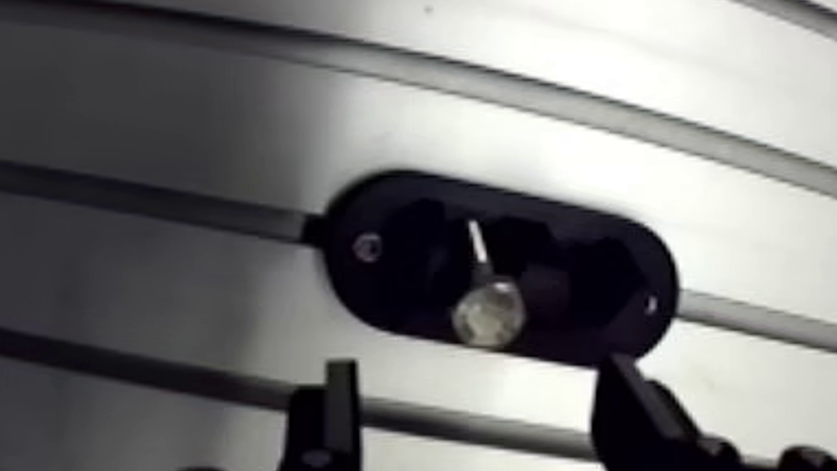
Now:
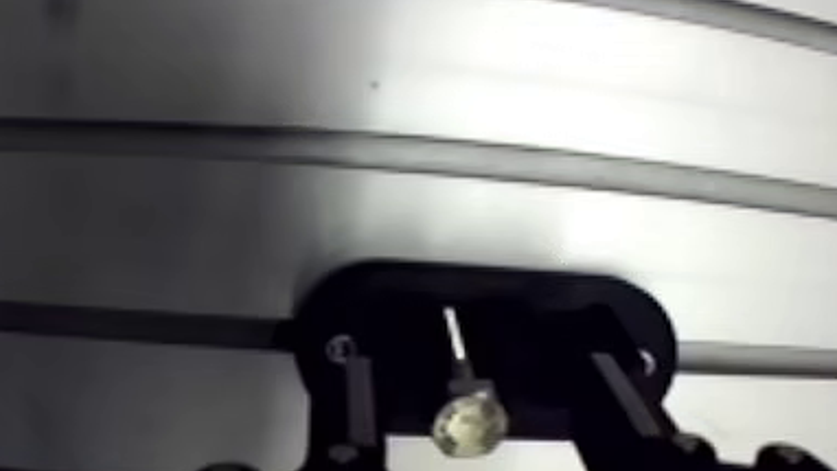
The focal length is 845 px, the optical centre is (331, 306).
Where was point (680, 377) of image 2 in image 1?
[678, 323]
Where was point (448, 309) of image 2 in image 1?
[472, 222]
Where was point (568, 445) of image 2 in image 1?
[578, 374]
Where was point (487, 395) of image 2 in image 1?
[507, 288]
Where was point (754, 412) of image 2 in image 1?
[746, 370]
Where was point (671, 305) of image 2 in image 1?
[679, 253]
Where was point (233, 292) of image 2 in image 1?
[271, 184]
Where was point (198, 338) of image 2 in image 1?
[231, 226]
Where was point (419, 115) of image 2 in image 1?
[466, 42]
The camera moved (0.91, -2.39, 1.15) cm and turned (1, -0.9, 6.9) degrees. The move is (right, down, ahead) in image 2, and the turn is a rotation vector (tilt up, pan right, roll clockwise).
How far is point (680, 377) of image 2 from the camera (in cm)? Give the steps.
Same point in image 1: (678, 323)
Lens distortion: too large to triangulate
Depth ≈ 23.1 cm
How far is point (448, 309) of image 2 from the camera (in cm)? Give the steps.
Same point in image 1: (472, 222)
Lens distortion: small
Corrected for the turn = (472, 222) rotated by (-1, 0.9, -6.9) degrees = (475, 219)
Disparity in y = 219 - 309 = -90 px
Pixels from centre = 219 - 306 = -87 px
Depth = (focal length · move down - pixels from centre · move ahead) / disparity = (845 · (-2.39) - (-87) · 1.15) / (-90) = (-2019.55 - (-100.05)) / (-90) = -1919.5 / (-90) = 21.3 cm
